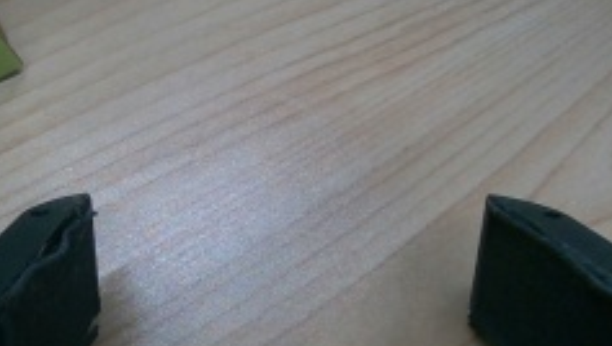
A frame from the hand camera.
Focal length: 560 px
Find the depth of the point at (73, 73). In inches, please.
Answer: 5.0 inches
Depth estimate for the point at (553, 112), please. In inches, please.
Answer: 5.4 inches
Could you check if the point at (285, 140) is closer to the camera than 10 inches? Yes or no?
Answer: yes
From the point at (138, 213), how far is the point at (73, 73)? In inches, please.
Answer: 1.6 inches
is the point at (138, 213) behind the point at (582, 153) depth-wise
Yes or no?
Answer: no
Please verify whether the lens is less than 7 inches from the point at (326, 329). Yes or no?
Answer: yes
